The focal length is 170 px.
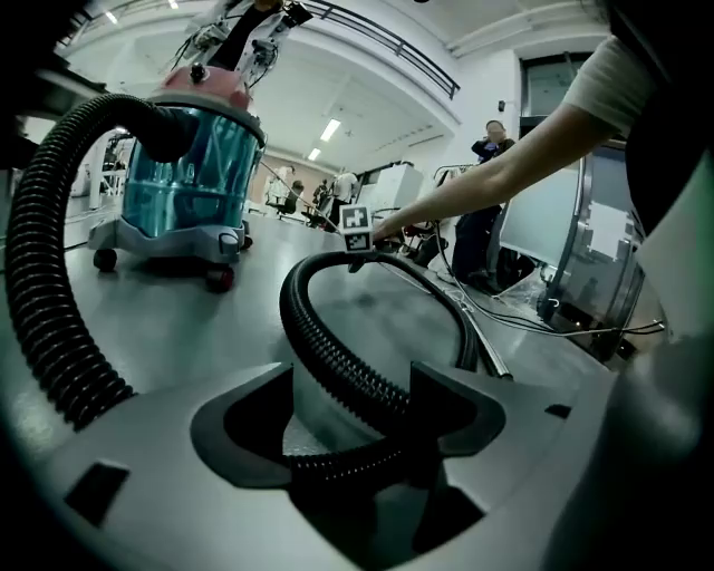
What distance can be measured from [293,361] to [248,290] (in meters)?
0.195

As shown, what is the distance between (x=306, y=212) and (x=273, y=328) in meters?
3.948

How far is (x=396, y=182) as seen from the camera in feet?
8.767

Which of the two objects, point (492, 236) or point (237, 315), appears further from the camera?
point (492, 236)

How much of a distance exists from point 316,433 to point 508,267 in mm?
2805

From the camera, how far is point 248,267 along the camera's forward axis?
1.304 feet

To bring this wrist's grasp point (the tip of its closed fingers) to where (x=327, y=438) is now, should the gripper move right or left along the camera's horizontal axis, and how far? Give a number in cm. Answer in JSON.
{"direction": "left", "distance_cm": 3.3}

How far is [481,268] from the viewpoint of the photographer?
1.618m

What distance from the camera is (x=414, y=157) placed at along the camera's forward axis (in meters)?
2.912

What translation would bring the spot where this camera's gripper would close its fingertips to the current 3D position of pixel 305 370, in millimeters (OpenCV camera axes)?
(-68, 53, 74)

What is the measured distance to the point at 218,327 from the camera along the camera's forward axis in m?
0.191

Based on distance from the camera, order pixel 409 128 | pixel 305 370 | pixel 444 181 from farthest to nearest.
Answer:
1. pixel 409 128
2. pixel 444 181
3. pixel 305 370

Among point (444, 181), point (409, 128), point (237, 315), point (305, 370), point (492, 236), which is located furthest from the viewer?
point (409, 128)

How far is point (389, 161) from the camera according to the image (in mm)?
3764

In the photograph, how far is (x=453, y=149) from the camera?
6.855 feet

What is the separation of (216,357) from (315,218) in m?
3.783

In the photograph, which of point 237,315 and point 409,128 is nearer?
point 237,315

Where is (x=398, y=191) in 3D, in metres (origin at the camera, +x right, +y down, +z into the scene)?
(0.733, -1.541, 2.609)

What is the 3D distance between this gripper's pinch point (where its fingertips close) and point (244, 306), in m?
0.243

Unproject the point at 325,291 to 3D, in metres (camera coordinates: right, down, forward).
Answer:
(-0.069, 0.022, 0.384)

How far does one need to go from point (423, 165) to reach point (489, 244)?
2124mm

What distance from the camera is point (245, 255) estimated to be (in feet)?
1.506

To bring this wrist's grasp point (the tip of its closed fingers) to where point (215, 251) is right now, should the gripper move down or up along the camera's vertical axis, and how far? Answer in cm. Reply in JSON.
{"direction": "up", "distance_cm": 10.7}

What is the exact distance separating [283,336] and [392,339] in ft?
0.522

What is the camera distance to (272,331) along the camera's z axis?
0.227 meters

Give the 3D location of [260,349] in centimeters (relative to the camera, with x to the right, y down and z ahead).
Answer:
(-11.9, 8.5, 18.8)

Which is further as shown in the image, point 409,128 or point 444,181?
point 409,128
